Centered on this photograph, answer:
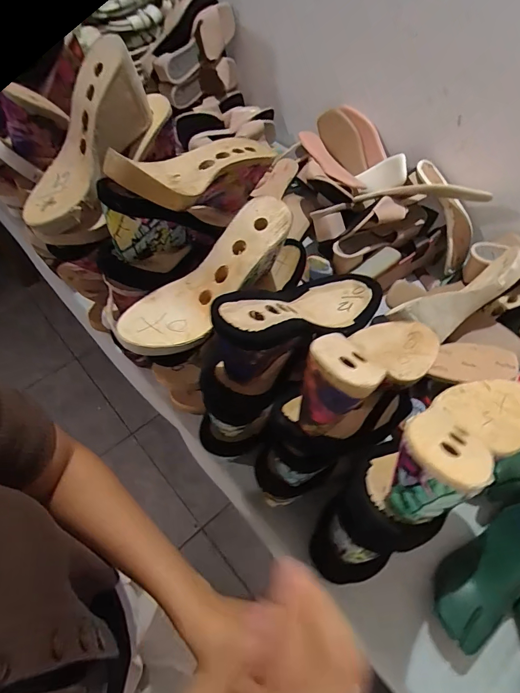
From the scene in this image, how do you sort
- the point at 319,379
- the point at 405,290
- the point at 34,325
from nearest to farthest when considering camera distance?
the point at 319,379, the point at 405,290, the point at 34,325

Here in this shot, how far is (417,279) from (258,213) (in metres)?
0.478

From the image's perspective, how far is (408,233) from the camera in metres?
0.770

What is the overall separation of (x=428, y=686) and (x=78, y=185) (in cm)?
71.4

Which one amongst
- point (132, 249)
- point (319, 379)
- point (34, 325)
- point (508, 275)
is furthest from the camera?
point (34, 325)

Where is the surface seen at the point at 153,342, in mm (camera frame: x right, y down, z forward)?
(-114, -4, 419)

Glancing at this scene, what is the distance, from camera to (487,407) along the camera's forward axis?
40.4 cm

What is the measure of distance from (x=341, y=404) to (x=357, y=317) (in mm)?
177

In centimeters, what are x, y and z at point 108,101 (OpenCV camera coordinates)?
(-17.7, -28.7, 46.1)

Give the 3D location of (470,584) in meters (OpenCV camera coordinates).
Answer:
(0.253, 0.287, 0.472)

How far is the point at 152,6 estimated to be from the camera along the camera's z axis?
91.0 centimetres

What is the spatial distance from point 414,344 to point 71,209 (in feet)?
1.414

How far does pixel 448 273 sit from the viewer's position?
2.545 feet

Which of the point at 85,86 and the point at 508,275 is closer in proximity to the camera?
the point at 85,86

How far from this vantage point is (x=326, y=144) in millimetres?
967

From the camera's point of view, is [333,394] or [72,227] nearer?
[333,394]

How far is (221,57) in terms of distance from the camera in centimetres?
93.7

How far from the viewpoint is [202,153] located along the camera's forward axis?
47.6 centimetres

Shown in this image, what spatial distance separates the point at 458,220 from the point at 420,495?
24.66 inches

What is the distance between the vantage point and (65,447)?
379 millimetres

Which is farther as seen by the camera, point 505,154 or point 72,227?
point 505,154

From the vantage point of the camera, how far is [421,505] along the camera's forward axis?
0.289 meters

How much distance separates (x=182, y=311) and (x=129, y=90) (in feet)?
0.879
